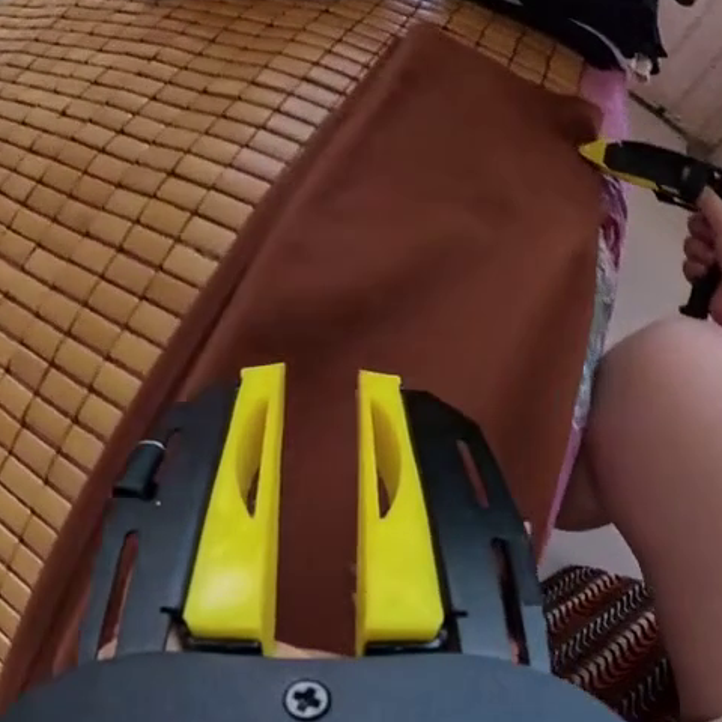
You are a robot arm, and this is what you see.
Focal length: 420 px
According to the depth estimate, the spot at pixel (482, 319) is 27.3 centimeters from the camera.
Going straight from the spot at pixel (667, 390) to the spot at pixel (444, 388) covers 16.0 centimeters.
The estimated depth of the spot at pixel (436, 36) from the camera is 35.4 centimeters.
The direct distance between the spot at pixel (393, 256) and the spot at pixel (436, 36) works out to 27.5 centimeters.
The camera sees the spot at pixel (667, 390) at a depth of 25.0 centimeters.
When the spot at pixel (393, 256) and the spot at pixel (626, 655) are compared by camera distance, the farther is the spot at pixel (626, 655).
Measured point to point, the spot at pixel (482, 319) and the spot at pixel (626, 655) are 49.2 centimeters apart.
